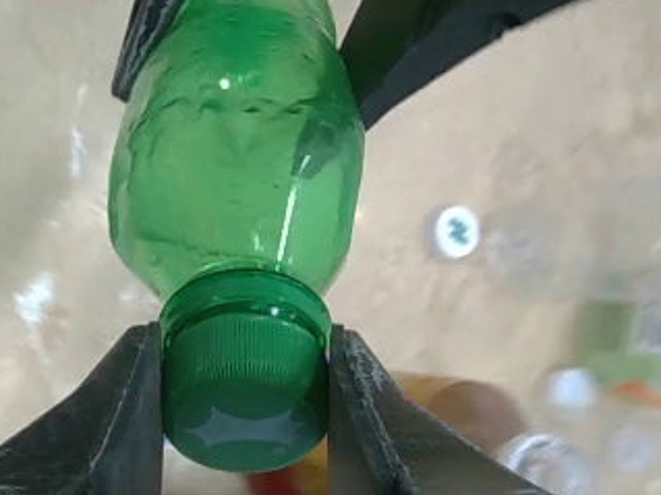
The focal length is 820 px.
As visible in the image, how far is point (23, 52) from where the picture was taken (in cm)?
35.8

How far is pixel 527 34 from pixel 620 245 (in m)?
0.154

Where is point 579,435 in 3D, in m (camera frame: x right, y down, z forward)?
(0.150, 0.114, 0.508)

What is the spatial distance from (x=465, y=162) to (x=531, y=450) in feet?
0.843

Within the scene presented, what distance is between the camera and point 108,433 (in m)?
0.090

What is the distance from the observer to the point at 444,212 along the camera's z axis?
47.1 centimetres

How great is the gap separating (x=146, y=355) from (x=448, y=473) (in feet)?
0.197

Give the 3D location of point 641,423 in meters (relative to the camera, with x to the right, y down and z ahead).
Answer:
(0.192, 0.109, 0.523)

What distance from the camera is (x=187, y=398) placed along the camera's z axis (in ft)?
0.347

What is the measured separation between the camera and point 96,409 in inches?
3.88

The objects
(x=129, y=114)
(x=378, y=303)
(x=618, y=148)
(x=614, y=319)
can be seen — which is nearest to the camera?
(x=129, y=114)

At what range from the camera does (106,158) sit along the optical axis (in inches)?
14.75

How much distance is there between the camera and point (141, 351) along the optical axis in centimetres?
12.7

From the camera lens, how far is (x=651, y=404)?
494 mm

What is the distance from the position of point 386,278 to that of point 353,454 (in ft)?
1.209

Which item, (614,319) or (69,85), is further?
(614,319)

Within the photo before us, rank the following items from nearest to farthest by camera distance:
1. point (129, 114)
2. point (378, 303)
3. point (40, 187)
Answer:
point (129, 114)
point (40, 187)
point (378, 303)

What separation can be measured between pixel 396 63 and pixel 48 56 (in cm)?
22.1

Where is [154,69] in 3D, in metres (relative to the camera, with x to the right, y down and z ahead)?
(-0.041, -0.041, 0.185)

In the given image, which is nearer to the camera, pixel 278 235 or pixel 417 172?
pixel 278 235

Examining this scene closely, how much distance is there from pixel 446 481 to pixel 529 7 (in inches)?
5.23

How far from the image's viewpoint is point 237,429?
0.414 feet

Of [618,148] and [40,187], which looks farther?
[618,148]
